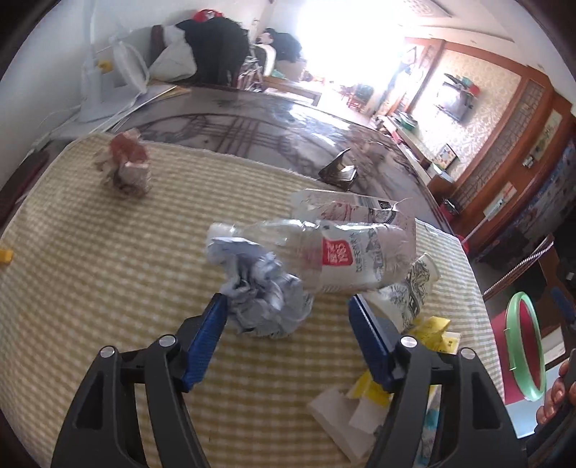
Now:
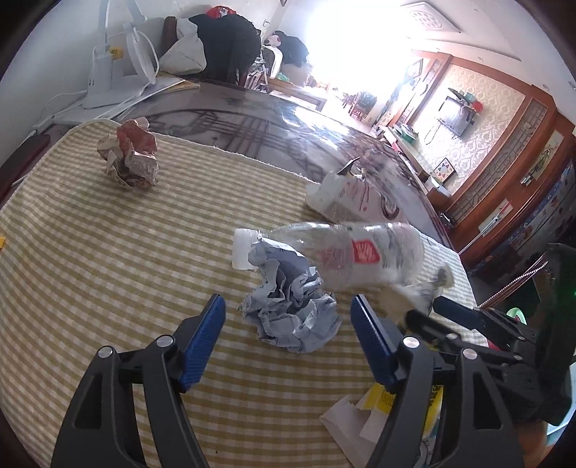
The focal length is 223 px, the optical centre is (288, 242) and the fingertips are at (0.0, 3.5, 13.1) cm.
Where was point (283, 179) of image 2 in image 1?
[272, 175]
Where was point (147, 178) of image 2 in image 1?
[140, 186]
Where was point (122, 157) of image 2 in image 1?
[116, 168]
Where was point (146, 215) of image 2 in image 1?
[141, 221]
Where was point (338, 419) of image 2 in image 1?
[326, 408]
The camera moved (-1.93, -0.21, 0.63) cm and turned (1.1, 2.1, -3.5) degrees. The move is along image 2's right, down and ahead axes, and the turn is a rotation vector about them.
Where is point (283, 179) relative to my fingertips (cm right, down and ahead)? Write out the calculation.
Match in image 1: (272, 175)
Lens distortion: small
Corrected for the turn = (272, 175) rotated by (-1.1, -2.1, 3.5) degrees = (268, 178)
Shift in x = 268 - 283 = -15 px
Pixels from centre = 268 - 288 = -20 px
Depth = (focal length · move right - pixels from centre · move ahead) / shift = (223 · (-1.93) - (-20) · 0.63) / (-15) = (-430.39 - (-12.6)) / (-15) = -417.79 / (-15) = 27.9 cm
Right of the camera ≈ -0.6 cm
Down from the camera ≈ -8.2 cm
Offset = (right, down, depth) - fingertips = (-0.6, -8.2, 27.9) - (0.0, 3.5, 13.1) = (-0.6, -11.7, 14.8) cm
Would the fingertips close on that exact spot? no
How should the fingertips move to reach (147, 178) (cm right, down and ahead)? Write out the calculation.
Match in image 1: (140, 186)
Lens distortion: too large to triangulate
Depth by eye ≈ 17.0 cm
Right of the camera ≈ -13.1 cm
Down from the camera ≈ -6.0 cm
Offset = (right, down, depth) - fingertips = (-13.1, -6.0, 17.0) - (0.0, 3.5, 13.1) = (-13.1, -9.5, 3.9) cm
Would the fingertips close on that exact spot? no
